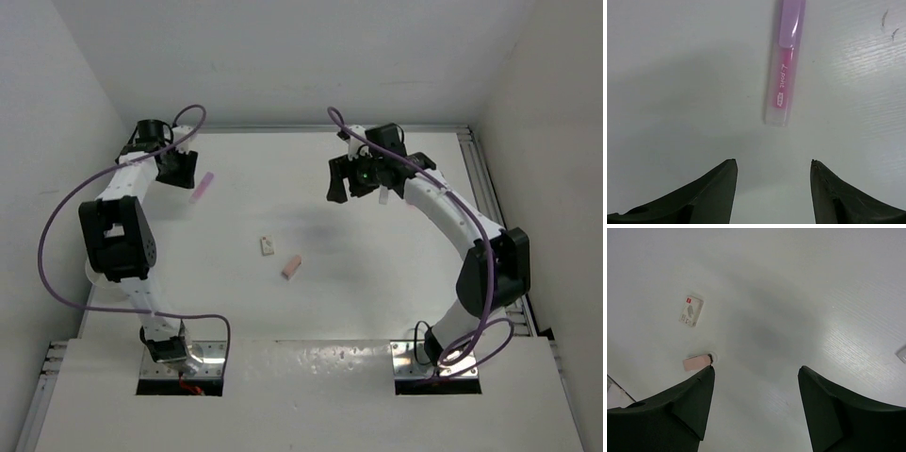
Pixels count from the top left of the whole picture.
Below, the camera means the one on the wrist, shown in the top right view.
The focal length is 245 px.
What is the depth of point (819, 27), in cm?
22.3
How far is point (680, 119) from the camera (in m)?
0.251
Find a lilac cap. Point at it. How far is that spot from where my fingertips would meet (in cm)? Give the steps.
Where the fingertips would meet: at (770, 166), depth ~ 14.9 cm
Lilac cap: at (792, 22), depth ~ 21.4 cm
Forward = object depth - fingertip depth = 21.4 - 14.9 = 6.5 cm
Right of the fingertips ~ 1.5 cm
Down from the fingertips ~ -11.8 cm
Distance = sqrt(forward**2 + right**2 + down**2) = sqrt(6.5**2 + 1.5**2 + (-11.8)**2) = 13.6 cm
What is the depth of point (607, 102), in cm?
25.0
